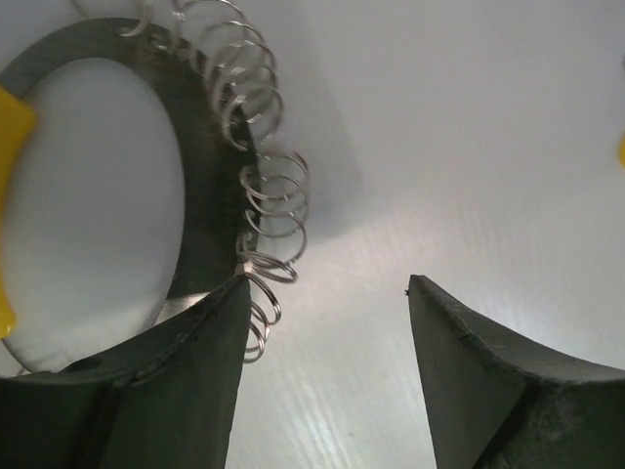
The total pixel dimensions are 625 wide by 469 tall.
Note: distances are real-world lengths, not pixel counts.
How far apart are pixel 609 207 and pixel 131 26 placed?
0.773 ft

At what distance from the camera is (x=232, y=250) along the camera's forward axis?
6.11 inches

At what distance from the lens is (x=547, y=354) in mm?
79

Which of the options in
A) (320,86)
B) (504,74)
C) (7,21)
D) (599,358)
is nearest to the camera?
(7,21)

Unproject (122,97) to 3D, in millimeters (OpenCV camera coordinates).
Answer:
(-57, -41, 129)

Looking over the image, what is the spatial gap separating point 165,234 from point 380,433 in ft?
0.489

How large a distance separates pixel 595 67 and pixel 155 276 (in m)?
0.207

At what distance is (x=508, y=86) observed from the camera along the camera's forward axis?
0.172 meters

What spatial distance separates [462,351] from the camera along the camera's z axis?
0.284ft

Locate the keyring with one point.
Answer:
[210,176]

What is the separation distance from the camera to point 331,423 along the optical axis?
0.656ft

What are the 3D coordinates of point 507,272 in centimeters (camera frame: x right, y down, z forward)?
(9.8, 1.9, 20.6)

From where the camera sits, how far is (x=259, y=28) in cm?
13.6

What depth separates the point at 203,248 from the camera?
0.497ft

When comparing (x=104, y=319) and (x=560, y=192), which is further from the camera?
(x=560, y=192)

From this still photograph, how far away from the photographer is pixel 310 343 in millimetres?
181

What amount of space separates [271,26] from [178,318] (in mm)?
96

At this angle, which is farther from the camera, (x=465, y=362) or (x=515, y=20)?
(x=515, y=20)
